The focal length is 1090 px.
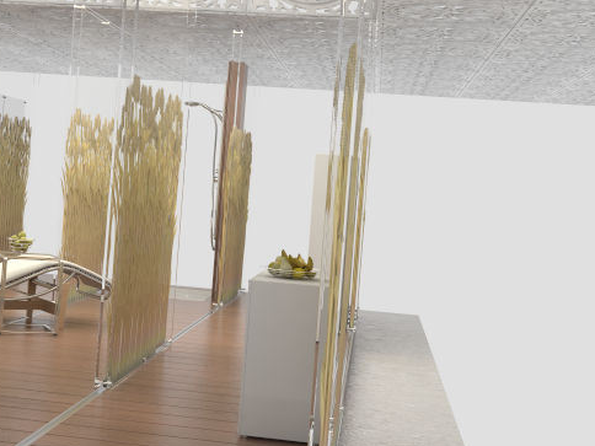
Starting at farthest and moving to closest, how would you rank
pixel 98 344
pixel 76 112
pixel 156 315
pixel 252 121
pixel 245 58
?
pixel 252 121 → pixel 245 58 → pixel 76 112 → pixel 156 315 → pixel 98 344

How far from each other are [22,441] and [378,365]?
14.6ft

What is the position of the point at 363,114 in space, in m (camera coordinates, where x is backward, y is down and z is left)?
(-5.30, -0.52, -0.31)

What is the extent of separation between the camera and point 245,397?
5029 millimetres

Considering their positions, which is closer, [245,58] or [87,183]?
[87,183]

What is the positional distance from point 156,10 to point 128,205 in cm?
120

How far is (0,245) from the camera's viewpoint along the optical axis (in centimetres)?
1121

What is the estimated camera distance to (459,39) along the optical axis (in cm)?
1121

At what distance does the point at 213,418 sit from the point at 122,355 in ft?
3.04

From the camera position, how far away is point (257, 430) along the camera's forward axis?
5.03 metres

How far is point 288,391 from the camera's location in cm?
502

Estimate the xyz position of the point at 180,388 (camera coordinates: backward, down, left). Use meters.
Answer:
(-6.09, 0.93, 0.66)

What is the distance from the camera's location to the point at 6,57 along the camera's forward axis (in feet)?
35.8

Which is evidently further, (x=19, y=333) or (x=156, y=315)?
(x=19, y=333)

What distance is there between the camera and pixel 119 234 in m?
5.84

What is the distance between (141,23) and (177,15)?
3.37 feet

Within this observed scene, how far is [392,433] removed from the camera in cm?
626

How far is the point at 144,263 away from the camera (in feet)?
21.4

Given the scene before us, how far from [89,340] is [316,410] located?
370cm

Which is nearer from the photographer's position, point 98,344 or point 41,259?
point 98,344

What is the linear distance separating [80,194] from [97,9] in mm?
2162

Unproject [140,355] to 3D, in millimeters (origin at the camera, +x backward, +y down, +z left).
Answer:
(-6621, 809, 956)

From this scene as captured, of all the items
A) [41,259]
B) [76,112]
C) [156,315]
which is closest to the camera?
[156,315]
